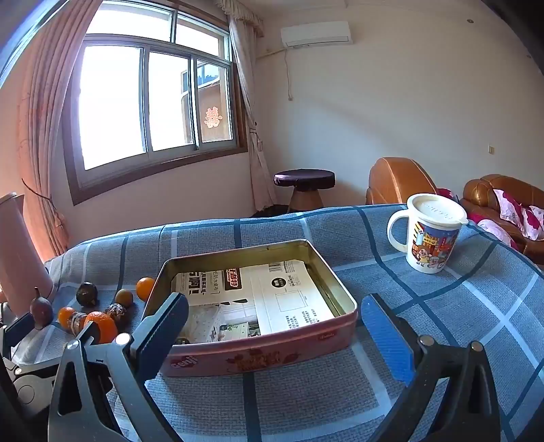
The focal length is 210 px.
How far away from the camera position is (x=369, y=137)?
77.72 inches

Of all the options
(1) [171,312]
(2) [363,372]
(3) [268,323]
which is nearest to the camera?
(1) [171,312]

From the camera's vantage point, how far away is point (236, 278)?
0.283 m

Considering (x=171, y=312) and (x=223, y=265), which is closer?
(x=171, y=312)

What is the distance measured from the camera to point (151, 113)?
1141 millimetres

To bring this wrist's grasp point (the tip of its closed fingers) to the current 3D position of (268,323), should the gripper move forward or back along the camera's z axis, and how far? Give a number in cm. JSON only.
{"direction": "forward", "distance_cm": 8.3}

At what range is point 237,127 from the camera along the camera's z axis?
6.665ft

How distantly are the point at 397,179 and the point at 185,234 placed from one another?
1.155 meters

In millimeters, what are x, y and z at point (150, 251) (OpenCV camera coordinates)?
(-204, 28, 300)

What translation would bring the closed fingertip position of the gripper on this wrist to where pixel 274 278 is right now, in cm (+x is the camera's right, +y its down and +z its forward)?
(-0.1, 2.5, 15.4)

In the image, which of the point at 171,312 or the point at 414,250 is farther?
the point at 414,250

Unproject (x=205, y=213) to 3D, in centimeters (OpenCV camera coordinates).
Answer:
(-59.3, -18.0, 173.1)

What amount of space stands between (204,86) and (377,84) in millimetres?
1824

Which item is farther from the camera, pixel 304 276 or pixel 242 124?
pixel 242 124

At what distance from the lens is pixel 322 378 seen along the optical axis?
14.7 centimetres

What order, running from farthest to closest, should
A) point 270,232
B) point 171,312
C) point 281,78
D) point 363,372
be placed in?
point 281,78 → point 270,232 → point 363,372 → point 171,312

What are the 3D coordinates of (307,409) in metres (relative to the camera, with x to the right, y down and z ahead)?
(0.026, 0.139, 0.121)

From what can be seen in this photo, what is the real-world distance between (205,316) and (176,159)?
146.4 cm

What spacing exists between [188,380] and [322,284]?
0.648ft

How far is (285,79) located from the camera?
6.488 feet

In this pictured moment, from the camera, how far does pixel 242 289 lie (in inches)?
10.52

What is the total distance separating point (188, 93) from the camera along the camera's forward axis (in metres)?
1.398

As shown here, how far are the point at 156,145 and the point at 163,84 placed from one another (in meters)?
0.524

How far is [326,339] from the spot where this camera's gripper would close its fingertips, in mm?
75

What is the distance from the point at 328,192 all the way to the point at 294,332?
244.5 centimetres

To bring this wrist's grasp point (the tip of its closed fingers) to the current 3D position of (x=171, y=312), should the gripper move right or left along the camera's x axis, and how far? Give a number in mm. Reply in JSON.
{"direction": "left", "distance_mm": 52}

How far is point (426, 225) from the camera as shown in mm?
224
